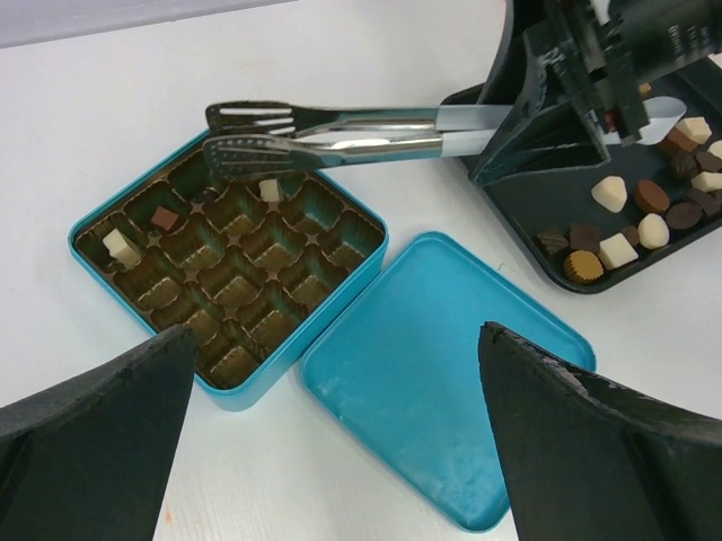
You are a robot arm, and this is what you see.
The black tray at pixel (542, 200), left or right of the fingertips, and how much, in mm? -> Right by 198 millimeters
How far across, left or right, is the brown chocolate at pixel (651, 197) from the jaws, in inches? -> Right by 11.8 inches
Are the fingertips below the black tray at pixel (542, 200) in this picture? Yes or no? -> Yes
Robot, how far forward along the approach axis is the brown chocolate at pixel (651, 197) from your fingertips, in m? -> 0.266 meters
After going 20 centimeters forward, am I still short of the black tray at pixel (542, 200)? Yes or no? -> Yes
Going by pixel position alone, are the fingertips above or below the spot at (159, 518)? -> Above
